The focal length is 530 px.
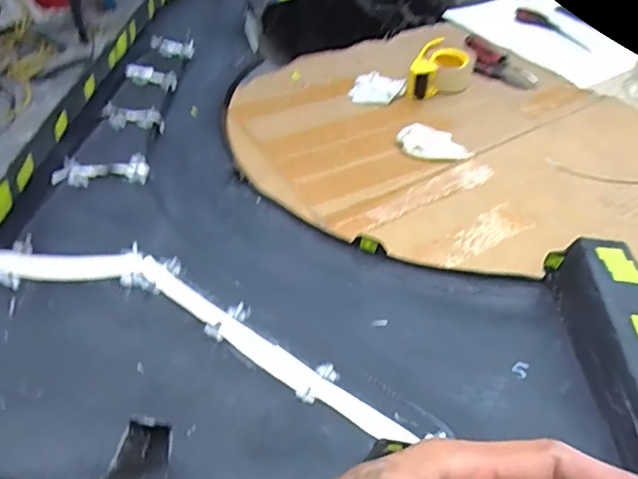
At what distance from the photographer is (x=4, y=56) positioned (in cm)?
213.4

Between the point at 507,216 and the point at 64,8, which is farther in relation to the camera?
the point at 64,8

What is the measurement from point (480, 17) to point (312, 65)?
0.456 meters

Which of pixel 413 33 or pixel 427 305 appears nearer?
pixel 427 305

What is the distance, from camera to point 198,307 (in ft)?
1.961

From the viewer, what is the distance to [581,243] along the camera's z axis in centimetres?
62.0

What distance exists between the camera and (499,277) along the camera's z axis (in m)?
0.689

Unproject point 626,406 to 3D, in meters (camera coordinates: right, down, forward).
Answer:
(0.291, 0.158, 0.504)

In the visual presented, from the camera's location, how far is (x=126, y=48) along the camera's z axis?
834mm

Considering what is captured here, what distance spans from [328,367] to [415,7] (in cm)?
166.0

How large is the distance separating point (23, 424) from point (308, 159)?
0.558 metres

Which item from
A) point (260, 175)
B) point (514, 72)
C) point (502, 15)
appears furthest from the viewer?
point (502, 15)

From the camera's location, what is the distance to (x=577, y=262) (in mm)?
617

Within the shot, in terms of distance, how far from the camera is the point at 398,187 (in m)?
0.812

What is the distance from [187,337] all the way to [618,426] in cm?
43.7

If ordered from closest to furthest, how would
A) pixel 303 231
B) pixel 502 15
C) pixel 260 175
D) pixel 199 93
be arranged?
pixel 303 231 → pixel 260 175 → pixel 199 93 → pixel 502 15

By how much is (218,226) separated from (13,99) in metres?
1.711

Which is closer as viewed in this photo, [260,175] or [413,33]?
[260,175]

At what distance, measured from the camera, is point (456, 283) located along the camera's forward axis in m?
0.681

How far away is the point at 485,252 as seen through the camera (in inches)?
27.83

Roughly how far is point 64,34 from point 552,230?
7.205 ft

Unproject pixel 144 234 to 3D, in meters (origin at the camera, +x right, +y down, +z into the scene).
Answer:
(-0.214, -0.006, 0.653)

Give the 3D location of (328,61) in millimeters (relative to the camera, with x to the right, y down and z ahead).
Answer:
(19, -359, 1074)
